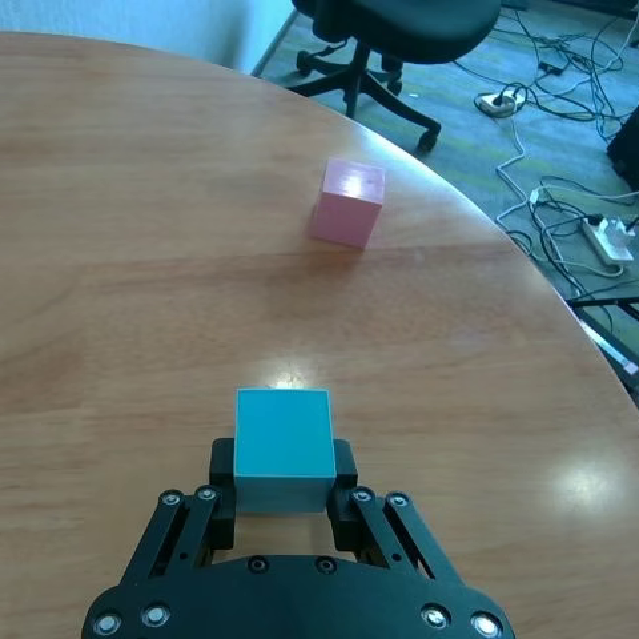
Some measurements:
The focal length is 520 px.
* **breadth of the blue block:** 0.029 metres
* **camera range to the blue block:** 0.152 metres
